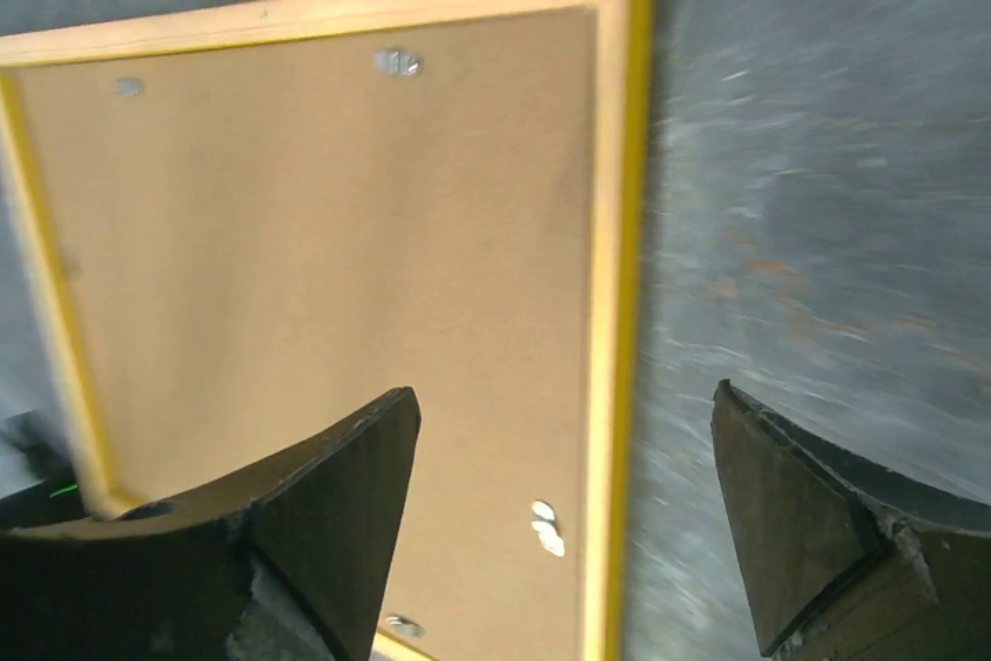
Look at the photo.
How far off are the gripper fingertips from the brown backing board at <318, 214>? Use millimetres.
About 191mm.
